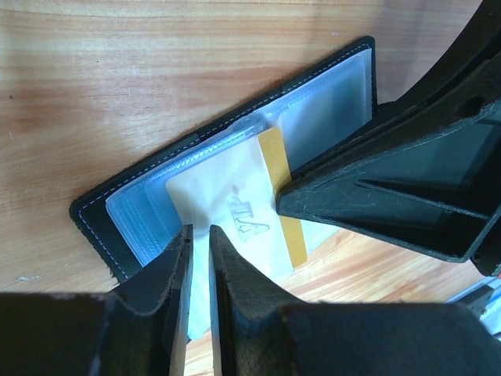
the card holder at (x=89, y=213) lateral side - left
